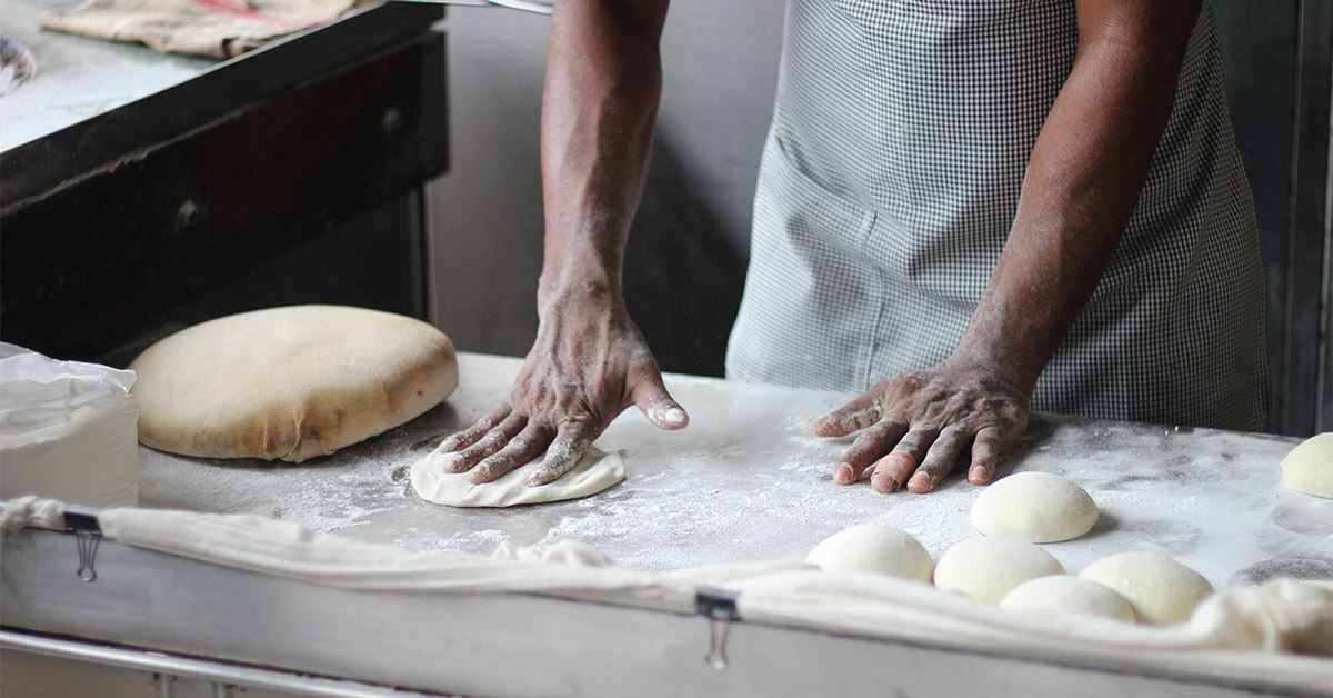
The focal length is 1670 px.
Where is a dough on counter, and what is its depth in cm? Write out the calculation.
Position in the image: (289, 380)
Edges: (140, 399), (454, 362)
Span in the image = sqrt((454 - 140)**2 + (399 - 362)**2) = 316 px
Physical span ~ 32.0 cm
Depth = focal length * physical span / span in the image = 1670 * 32.0 / 316 = 169.1 cm
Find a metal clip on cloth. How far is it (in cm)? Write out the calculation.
Position in the image: (718, 619)
Edges: (715, 587), (719, 669)
Span in the image = sqrt((719 - 715)**2 + (669 - 587)**2) = 82 px
Physical span ~ 5.5 cm
Depth = focal length * physical span / span in the image = 1670 * 5.5 / 82 = 112.0 cm
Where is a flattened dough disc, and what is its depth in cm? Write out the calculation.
Position in the image: (513, 482)
Edges: (412, 487), (622, 477)
Span in the image = sqrt((622 - 412)**2 + (487 - 477)**2) = 210 px
Physical span ~ 19.7 cm
Depth = focal length * physical span / span in the image = 1670 * 19.7 / 210 = 156.7 cm
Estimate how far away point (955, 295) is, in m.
1.846
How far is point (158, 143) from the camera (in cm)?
209.9
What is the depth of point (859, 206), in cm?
191.7
